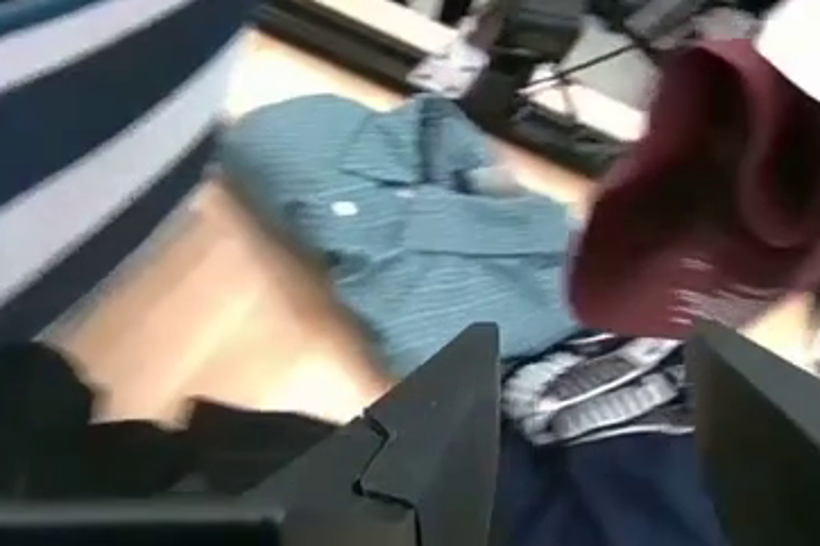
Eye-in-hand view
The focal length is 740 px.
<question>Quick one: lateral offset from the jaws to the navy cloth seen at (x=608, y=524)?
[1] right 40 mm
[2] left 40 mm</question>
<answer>1</answer>
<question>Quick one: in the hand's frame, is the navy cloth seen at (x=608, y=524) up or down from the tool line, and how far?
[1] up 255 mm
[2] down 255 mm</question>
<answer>2</answer>
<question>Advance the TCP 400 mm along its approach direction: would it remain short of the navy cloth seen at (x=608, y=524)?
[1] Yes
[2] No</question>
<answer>2</answer>
